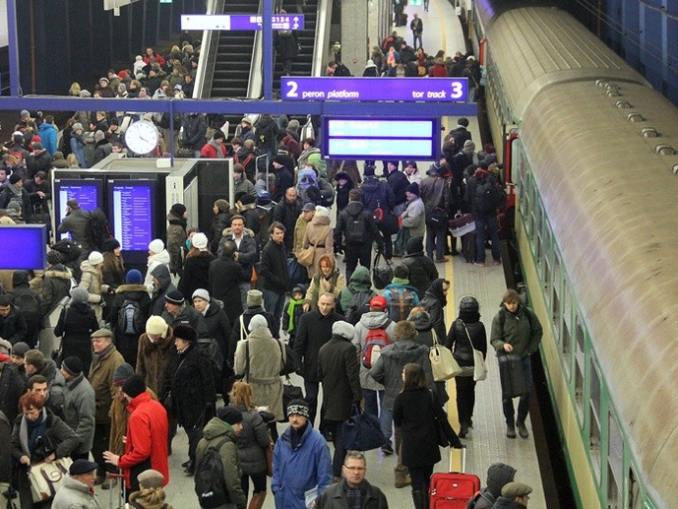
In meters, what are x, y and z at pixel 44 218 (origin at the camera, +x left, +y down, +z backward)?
(4.26, -0.53, -21.67)

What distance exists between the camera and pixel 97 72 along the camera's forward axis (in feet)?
142

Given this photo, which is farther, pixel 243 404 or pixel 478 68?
pixel 478 68

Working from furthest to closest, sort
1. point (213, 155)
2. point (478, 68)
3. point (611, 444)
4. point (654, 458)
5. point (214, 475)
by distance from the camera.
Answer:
point (478, 68), point (213, 155), point (214, 475), point (611, 444), point (654, 458)

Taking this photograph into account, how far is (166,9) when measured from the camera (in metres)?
52.4

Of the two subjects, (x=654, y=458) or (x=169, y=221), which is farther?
(x=169, y=221)

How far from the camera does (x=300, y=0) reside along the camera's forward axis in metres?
38.8

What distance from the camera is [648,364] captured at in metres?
6.72

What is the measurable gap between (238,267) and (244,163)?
28.1ft

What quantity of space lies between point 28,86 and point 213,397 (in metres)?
26.2

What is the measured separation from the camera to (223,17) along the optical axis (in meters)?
30.6

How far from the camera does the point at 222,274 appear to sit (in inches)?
603

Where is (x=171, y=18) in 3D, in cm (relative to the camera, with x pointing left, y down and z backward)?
(575, -812, -5152)

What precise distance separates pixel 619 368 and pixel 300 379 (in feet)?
27.4

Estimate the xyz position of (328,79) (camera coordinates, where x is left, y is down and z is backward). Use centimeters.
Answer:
(14, -234, -2006)

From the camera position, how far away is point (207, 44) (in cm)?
3707

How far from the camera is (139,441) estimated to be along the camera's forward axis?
34.8ft

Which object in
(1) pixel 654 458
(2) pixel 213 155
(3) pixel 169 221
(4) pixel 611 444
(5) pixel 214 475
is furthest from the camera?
(2) pixel 213 155

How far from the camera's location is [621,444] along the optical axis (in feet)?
24.5

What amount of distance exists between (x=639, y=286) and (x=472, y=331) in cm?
549

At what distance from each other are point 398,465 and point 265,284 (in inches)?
166

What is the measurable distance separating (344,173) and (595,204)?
37.4ft

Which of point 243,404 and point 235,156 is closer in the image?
point 243,404
